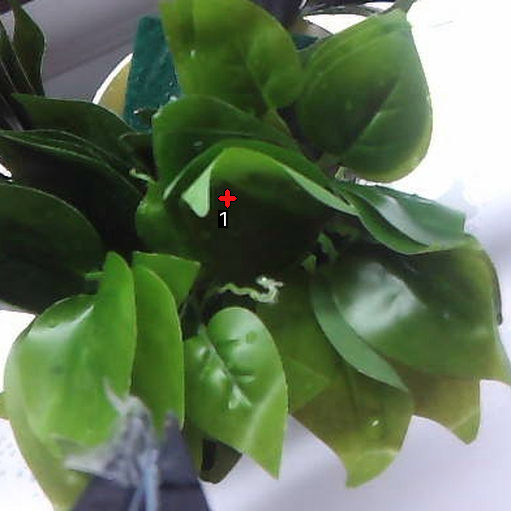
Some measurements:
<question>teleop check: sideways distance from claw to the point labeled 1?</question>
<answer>1.3 centimeters right</answer>
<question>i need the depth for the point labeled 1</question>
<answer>roughly 17.5 centimeters</answer>
